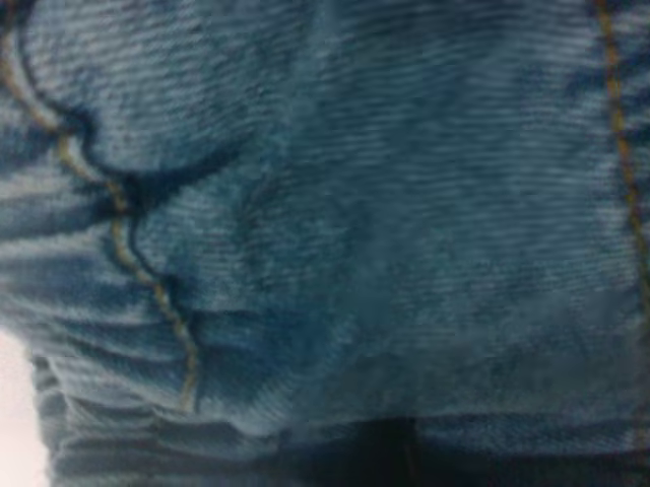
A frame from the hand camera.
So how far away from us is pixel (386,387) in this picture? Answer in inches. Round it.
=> It's 5in away.
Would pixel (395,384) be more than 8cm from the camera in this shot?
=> Yes.
